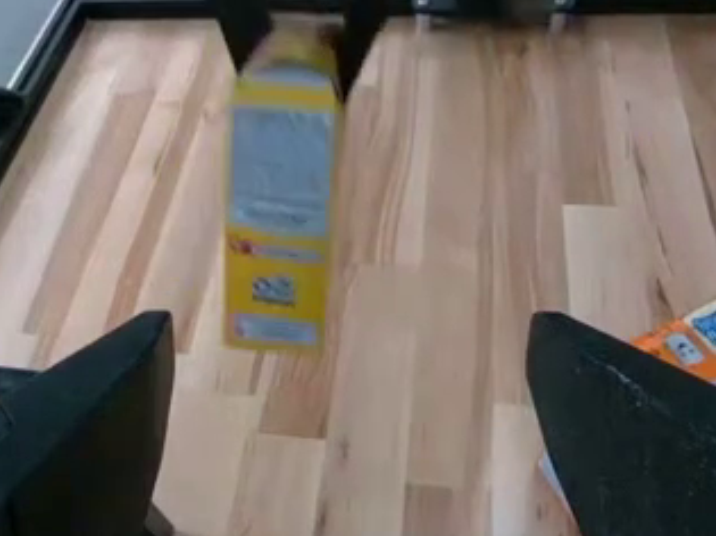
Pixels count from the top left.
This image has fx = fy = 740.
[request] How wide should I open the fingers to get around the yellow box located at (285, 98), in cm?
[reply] Best guess: 3.7 cm.
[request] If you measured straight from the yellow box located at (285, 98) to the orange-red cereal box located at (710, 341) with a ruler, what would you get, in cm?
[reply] It comes to 18.5 cm.
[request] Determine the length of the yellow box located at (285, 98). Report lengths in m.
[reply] Estimated 0.128 m.
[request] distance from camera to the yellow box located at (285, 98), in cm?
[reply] 24.5 cm.
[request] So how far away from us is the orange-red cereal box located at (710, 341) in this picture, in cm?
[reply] The depth is 27.7 cm.
